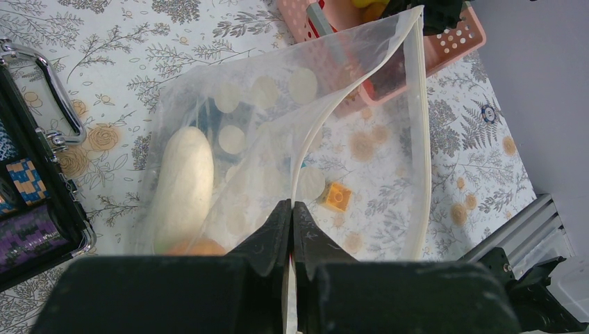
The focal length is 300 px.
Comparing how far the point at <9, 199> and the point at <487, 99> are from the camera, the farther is the point at <487, 99>.
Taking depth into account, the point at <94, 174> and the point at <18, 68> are 12.6 cm apart.
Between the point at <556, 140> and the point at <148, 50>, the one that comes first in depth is the point at <148, 50>.
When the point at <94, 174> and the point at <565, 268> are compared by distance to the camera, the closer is the point at <94, 174>.
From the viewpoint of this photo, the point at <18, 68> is 29.5 cm away.
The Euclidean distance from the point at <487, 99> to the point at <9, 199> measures 73.6 cm.
